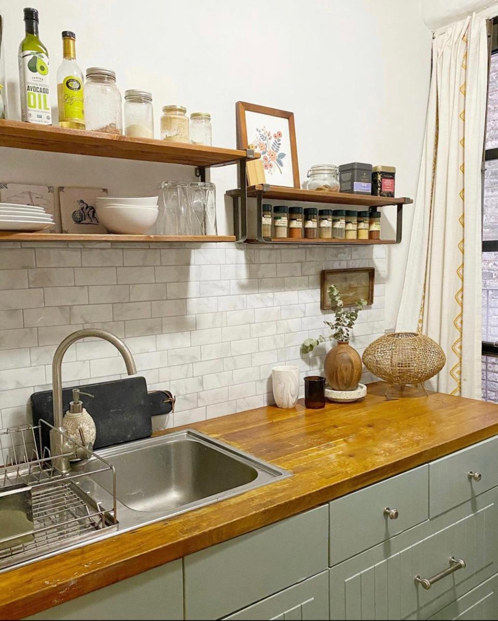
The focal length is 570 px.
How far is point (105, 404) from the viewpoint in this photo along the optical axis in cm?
182

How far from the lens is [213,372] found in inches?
85.5

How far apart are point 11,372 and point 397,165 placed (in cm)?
203

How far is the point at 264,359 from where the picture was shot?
233 cm

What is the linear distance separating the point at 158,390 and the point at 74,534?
0.75m

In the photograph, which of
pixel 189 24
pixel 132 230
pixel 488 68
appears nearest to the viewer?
pixel 132 230

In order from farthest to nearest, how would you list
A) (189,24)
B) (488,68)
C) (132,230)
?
(488,68)
(189,24)
(132,230)

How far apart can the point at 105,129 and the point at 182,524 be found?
109 cm

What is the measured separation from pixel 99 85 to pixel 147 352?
2.85 ft

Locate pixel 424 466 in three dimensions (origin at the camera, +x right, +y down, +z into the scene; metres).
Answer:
(0.56, 0.50, 1.81)

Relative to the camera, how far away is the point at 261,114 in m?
2.23

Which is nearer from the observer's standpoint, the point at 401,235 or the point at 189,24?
the point at 189,24

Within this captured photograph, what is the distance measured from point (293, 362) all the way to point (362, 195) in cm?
77

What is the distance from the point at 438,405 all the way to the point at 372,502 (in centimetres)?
77

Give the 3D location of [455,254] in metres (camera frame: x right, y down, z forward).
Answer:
(0.99, -0.27, 2.74)

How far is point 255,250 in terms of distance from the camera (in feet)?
7.43

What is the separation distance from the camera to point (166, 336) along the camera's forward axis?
2.03 m

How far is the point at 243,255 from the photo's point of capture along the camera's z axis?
2225 millimetres

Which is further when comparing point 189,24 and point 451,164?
point 451,164

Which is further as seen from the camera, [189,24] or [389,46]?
[389,46]

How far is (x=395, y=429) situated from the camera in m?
2.00

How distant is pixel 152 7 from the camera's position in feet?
6.33

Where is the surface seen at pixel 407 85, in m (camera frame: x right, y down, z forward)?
(0.79, -1.11, 2.81)
